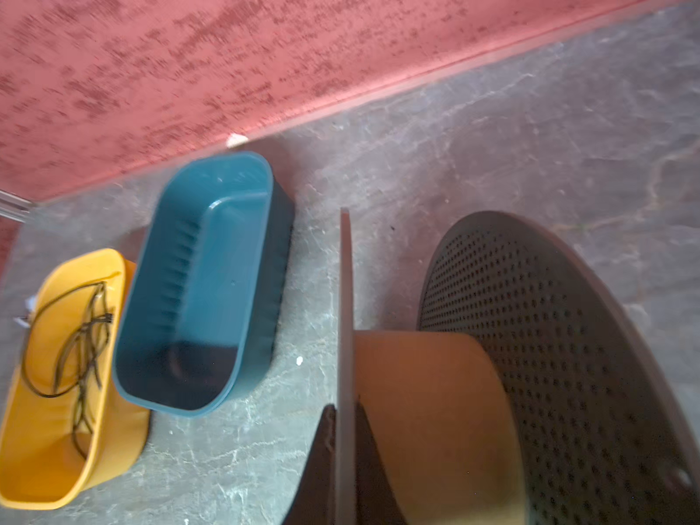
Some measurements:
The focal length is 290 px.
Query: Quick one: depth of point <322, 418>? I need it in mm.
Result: It's about 87 millimeters away.
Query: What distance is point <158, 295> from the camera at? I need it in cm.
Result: 33.7 centimeters.
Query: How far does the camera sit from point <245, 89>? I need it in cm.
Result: Looks like 37.2 centimeters.
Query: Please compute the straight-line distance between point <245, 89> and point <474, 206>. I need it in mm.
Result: Close to 313 millimeters.
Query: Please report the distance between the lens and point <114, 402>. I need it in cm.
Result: About 29.3 centimeters from the camera.
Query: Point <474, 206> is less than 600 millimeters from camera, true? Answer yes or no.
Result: Yes.
